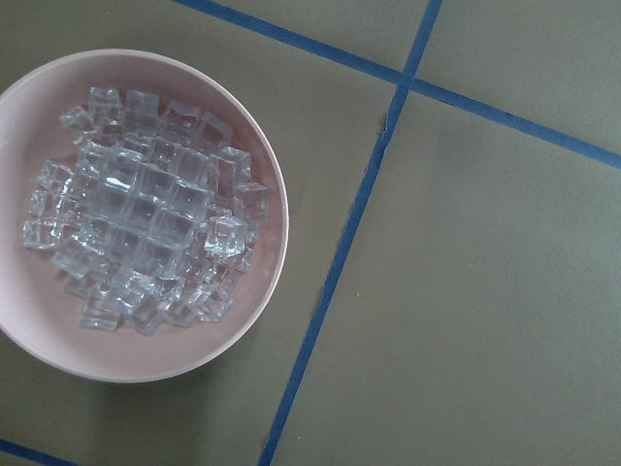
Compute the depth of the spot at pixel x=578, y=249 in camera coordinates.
374 mm
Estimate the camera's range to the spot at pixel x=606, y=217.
372 mm
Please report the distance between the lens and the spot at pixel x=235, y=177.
322 mm
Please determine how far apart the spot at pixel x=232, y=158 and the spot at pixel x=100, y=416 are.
249 mm
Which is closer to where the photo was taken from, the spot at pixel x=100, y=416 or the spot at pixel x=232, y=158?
the spot at pixel x=232, y=158
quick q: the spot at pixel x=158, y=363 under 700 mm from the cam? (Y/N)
Y
